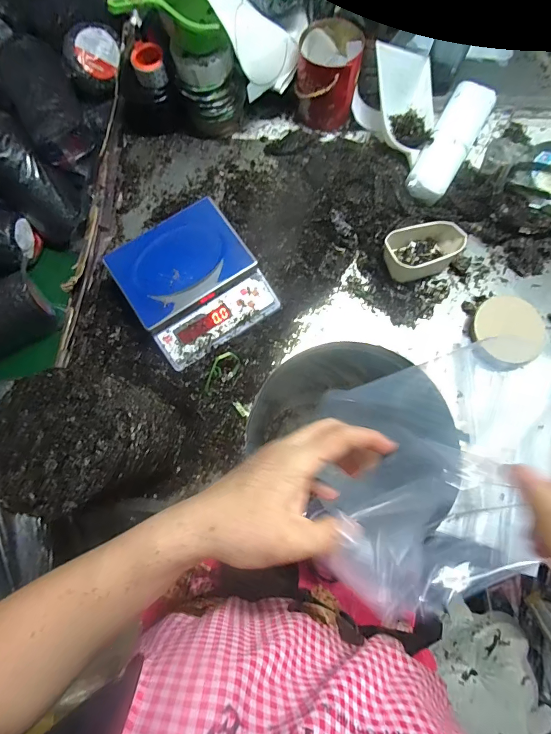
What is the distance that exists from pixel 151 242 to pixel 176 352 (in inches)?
9.64

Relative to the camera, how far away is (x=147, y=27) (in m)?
0.830

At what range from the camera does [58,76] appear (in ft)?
4.388

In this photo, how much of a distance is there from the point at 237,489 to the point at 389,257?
0.777 meters

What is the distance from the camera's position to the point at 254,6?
0.806m

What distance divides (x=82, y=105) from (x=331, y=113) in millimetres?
968

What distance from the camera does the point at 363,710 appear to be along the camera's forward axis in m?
0.235

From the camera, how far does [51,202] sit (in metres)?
1.388

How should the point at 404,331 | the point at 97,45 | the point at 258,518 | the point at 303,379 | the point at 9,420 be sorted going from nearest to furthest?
the point at 258,518, the point at 303,379, the point at 9,420, the point at 404,331, the point at 97,45

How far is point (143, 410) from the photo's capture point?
611 mm

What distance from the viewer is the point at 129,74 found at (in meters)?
0.920

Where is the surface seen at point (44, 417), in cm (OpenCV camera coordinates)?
(-33.7, 7.4, 54.5)

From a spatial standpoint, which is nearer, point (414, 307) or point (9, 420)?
point (9, 420)

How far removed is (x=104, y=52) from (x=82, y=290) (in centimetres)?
102.1

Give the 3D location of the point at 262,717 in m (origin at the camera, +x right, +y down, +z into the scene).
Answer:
(-0.008, 0.203, 0.217)

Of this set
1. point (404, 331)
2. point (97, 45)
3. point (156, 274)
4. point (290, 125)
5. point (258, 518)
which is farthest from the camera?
point (97, 45)

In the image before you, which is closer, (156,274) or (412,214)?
(156,274)

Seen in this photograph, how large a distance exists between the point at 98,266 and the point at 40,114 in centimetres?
78.3

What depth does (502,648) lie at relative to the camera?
82.0cm

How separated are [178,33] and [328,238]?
0.526 m

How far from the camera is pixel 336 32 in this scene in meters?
0.876

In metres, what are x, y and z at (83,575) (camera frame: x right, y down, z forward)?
(-0.127, 0.138, 0.247)

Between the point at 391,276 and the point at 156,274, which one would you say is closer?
the point at 156,274
